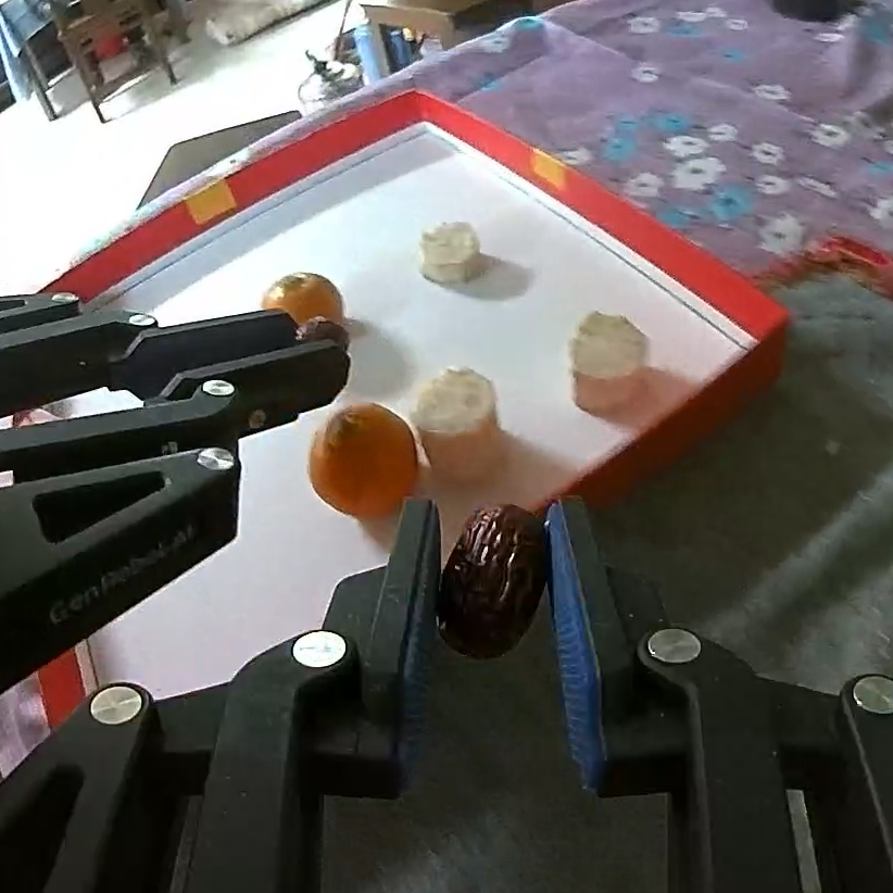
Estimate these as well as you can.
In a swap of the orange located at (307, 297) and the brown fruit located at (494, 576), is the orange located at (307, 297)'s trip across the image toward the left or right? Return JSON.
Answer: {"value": "right"}
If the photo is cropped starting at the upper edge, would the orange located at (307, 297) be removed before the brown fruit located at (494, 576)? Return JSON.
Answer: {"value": "yes"}
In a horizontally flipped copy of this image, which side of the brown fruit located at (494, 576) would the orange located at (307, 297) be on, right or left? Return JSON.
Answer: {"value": "right"}
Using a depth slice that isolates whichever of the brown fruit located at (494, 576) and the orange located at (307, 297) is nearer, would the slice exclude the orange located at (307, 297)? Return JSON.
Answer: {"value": "yes"}
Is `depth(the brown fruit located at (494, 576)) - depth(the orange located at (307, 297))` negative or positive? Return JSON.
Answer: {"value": "negative"}
